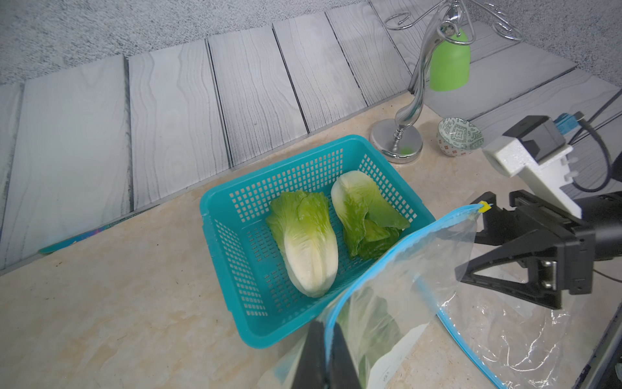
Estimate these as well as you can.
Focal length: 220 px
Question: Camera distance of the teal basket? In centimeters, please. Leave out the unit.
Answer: 37.1

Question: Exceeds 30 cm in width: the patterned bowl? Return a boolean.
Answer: False

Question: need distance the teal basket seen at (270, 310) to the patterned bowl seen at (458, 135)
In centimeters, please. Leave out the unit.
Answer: 59.9

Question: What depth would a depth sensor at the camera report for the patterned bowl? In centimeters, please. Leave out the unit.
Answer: 57.3

